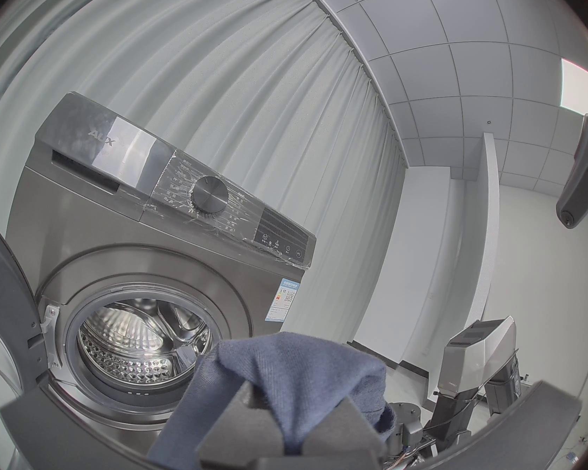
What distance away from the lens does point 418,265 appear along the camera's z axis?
211.5 centimetres

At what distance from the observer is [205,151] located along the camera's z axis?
0.700 meters

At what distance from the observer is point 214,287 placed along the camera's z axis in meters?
0.311

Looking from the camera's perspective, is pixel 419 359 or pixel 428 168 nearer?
pixel 419 359

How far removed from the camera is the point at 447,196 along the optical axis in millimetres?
2198

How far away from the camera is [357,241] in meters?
1.701

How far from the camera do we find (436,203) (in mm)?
2261

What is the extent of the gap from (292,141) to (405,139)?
89.74 inches

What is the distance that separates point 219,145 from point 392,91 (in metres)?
2.221

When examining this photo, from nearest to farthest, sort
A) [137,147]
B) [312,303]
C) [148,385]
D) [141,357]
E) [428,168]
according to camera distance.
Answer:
[137,147] → [148,385] → [141,357] → [312,303] → [428,168]

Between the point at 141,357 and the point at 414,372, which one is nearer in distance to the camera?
the point at 141,357

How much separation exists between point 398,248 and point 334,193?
1.601 meters

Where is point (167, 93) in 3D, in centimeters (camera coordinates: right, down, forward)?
(-52.7, -60.9, 55.1)

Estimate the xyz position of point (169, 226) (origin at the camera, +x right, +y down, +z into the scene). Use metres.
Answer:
(-0.186, -0.015, 0.238)

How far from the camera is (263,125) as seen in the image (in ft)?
2.866

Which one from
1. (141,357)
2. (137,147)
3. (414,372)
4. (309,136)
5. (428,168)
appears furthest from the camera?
(428,168)

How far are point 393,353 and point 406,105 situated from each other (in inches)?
122.12

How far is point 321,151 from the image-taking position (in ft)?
3.880

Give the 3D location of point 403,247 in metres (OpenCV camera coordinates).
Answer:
(1.515, 0.159, 2.306)

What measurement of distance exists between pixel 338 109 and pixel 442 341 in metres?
2.895

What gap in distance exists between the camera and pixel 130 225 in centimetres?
20.0

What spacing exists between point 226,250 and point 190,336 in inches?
20.19

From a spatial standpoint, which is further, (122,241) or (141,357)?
(141,357)
